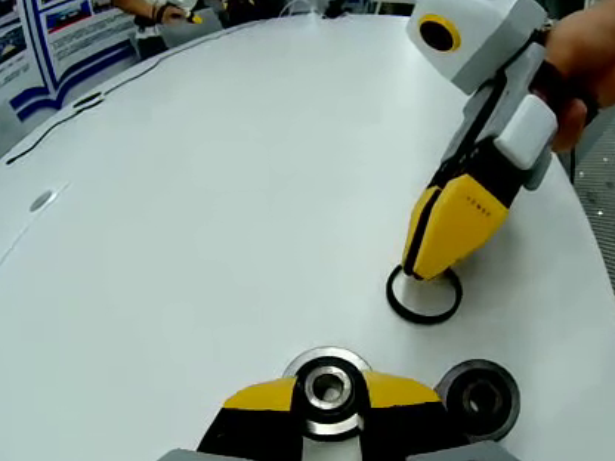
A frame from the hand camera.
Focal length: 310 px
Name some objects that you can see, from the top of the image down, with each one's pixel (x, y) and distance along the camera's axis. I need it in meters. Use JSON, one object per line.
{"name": "black ring", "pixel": [453, 279], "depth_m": 0.176}
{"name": "black round bearing", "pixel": [330, 395], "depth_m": 0.124}
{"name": "black round bearing", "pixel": [481, 398], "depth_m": 0.109}

